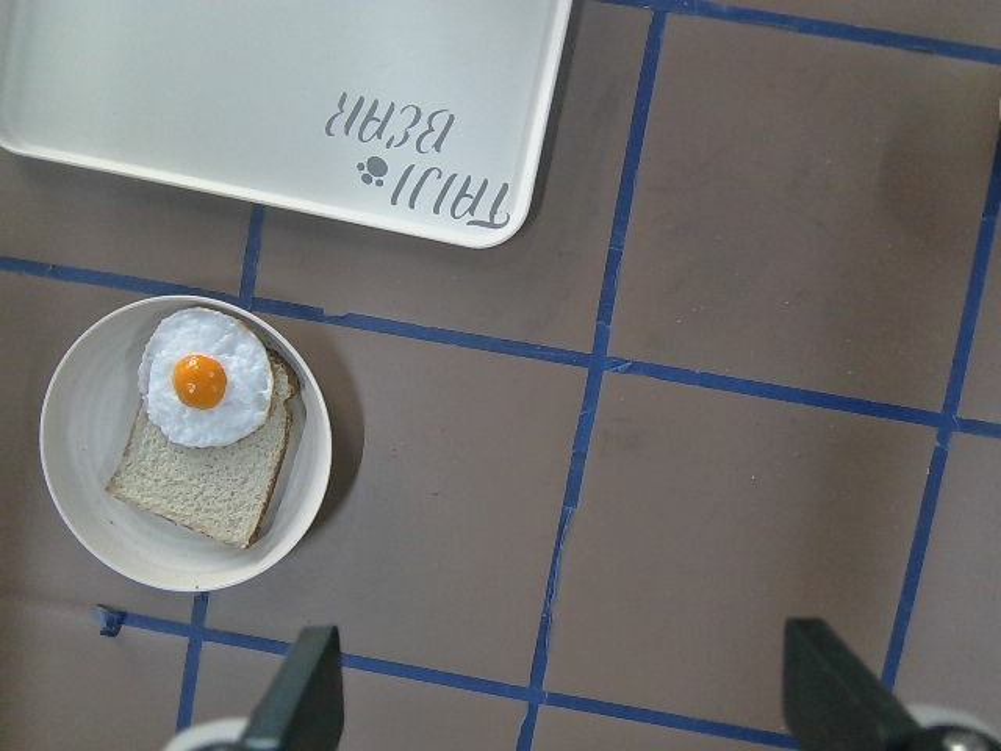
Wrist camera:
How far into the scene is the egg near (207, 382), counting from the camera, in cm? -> about 46.6 cm
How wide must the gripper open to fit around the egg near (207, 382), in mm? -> about 91 mm
